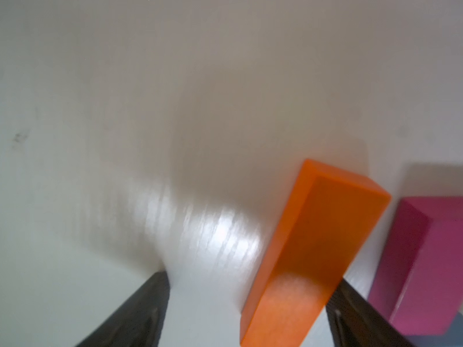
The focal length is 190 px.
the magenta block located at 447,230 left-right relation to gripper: Right.
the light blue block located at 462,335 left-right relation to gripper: Right.
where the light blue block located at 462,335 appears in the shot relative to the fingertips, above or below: Below.
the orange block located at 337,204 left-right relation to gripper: Right.
